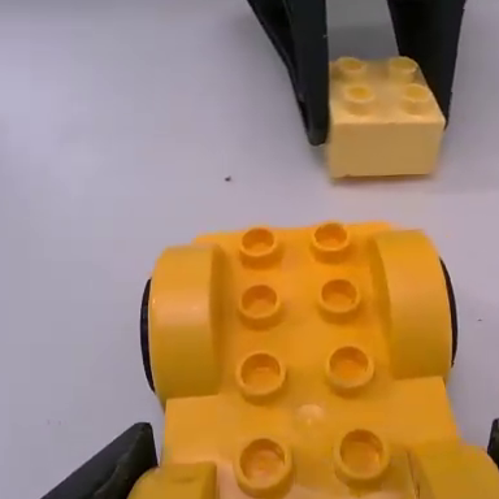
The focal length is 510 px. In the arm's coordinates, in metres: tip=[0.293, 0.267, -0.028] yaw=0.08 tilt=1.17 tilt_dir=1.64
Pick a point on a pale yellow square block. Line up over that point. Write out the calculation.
Pale yellow square block: at (386, 116)
Spot straight below the gripper: (326, 451)
Offset right in the image ≈ 0.018 m
Offset up in the image ≈ 0.091 m
Image right, in the arm's axes = (cos(yaw), sin(yaw)) = (cos(0.08), sin(0.08)) = (0.997, 0.080)
Image up, in the arm's axes = (-sin(yaw), cos(yaw)) = (-0.080, 0.997)
Move = offset right × image right + offset up × image up = 0.018 × (0.997, 0.080) + 0.091 × (-0.080, 0.997) = (0.011, 0.092) m
New position = tip + move = (0.293, 0.267) + (0.011, 0.092) = (0.304, 0.359) m
Length of the move = √(0.011² + 0.092²) = 0.093 m
Lined up already (within 0.02 m)? 0.093 ≥ 0.02, so no
